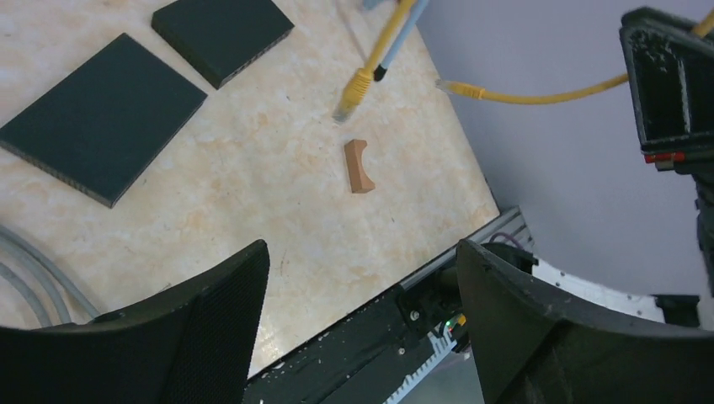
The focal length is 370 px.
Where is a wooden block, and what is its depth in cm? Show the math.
Location: (363, 185)
Endpoints: (354, 139), (364, 192)
Size in the image = sqrt((364 - 354)^2 + (192 - 139)^2) = 54 px
Actual size: about 7.9 cm
Depth = focal length * actual size / size in the image = 370 * 7.9 / 54 = 54.1 cm
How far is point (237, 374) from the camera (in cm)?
11.0
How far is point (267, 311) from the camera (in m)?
0.410
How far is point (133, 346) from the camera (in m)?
0.060
